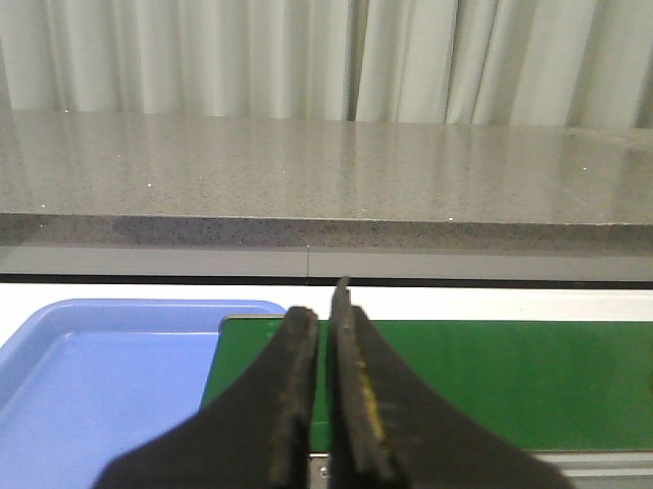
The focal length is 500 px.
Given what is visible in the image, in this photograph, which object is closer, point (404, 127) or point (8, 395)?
point (8, 395)

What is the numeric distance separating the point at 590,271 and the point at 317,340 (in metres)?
0.644

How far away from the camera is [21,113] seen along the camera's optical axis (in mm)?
1130

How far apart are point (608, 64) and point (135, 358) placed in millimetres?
1201

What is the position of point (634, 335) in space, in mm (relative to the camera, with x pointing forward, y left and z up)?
(443, -269, -100)

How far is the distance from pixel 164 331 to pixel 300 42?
784 millimetres

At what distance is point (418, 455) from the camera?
0.204ft

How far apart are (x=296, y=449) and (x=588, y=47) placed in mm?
1294

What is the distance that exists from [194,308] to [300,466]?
0.482 m

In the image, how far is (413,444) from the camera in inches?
2.53

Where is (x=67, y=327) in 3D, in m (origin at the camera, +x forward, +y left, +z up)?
(0.527, 0.271, -0.110)

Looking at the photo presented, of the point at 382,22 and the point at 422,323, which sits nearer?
the point at 422,323

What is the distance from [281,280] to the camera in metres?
0.647

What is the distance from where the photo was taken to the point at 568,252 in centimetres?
63.4

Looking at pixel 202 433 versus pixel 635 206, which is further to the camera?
pixel 635 206

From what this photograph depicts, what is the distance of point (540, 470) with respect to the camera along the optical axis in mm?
60

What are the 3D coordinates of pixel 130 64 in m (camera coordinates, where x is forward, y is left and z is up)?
(1.121, 0.439, 0.350)

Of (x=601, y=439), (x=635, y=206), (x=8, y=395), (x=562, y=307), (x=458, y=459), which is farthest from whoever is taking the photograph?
(x=635, y=206)

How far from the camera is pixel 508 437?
1.102 feet

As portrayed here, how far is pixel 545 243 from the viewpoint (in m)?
0.628

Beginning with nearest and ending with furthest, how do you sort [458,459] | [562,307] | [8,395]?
[458,459]
[8,395]
[562,307]

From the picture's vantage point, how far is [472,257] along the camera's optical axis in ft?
2.080

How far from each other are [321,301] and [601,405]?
0.324 meters
